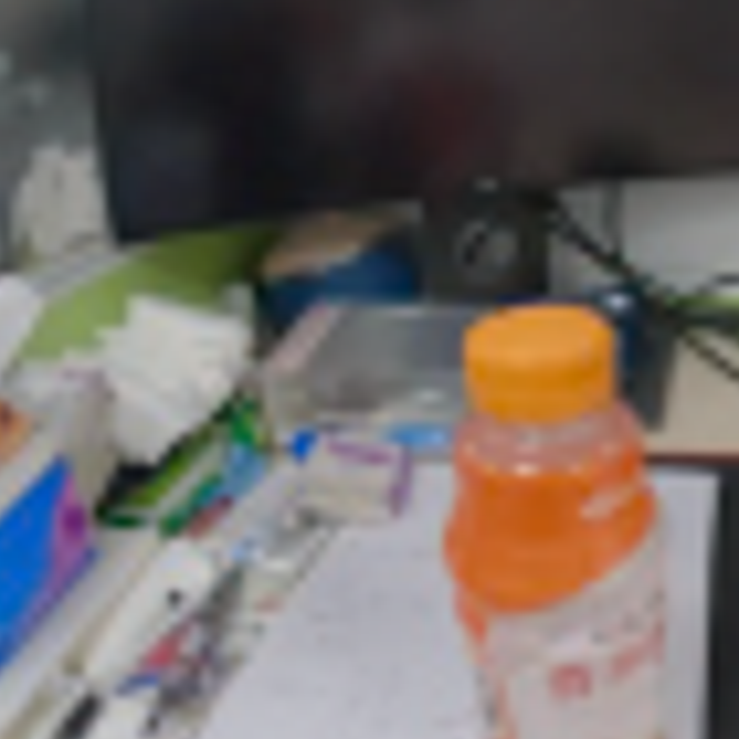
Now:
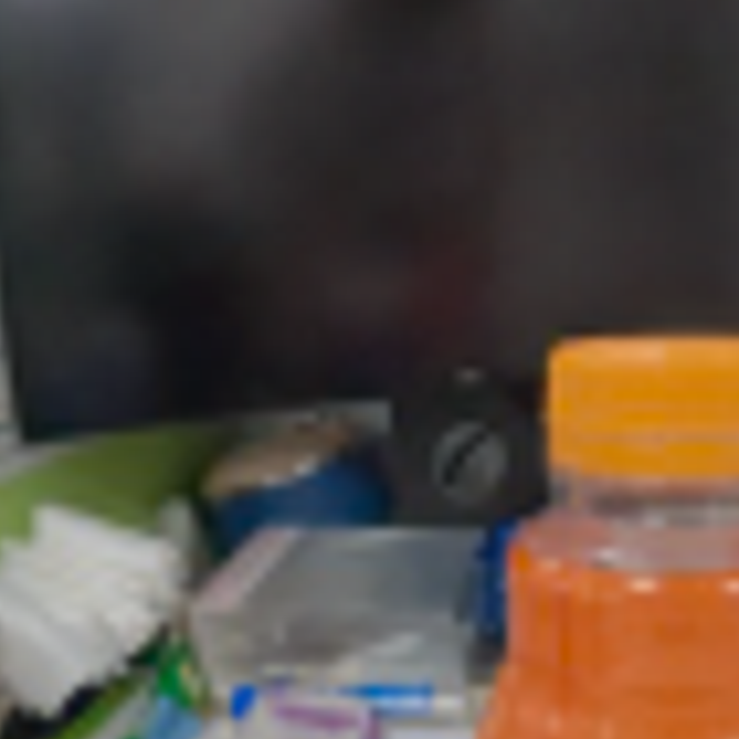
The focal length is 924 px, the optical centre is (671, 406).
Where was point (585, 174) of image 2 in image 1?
[589, 26]
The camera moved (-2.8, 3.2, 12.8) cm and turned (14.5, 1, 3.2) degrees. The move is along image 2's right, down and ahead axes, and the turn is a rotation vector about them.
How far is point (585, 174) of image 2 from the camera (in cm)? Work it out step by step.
Same point in image 1: (589, 26)
Lens distortion: too large to triangulate
Estimated depth ≈ 51.1 cm
